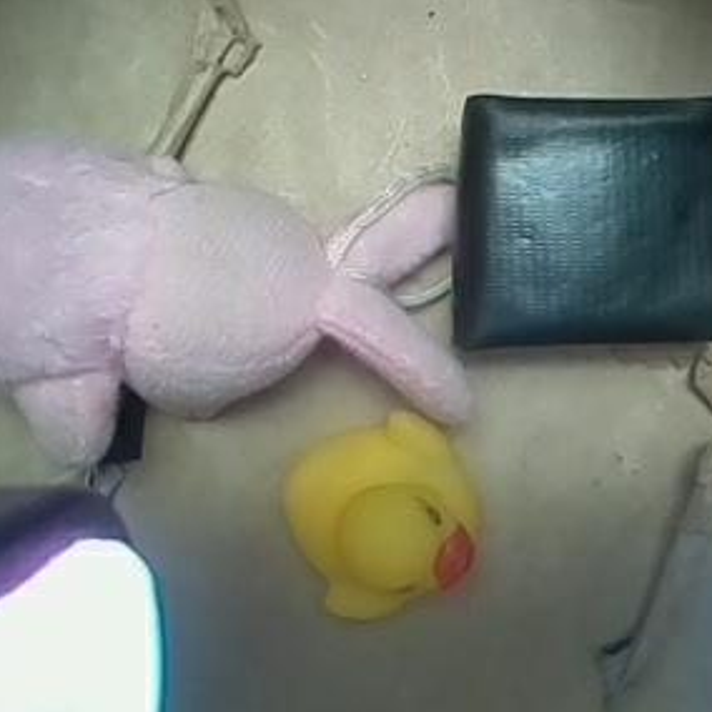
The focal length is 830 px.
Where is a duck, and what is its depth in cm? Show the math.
Position in the image: (379, 500)
Edges: (301, 550), (468, 480)
Apparent span = √((468 − 301)² + (550 − 480)²) = 181 px
True span ≈ 3.2 cm
Depth = focal length × true span ÷ apparent span = 830 × 3.2 ÷ 181 = 14.7 cm
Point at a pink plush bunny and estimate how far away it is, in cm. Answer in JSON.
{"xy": [61, 272], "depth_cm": 12.0}
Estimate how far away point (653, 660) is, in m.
0.154
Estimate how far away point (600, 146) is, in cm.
13.9
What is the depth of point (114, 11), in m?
0.163
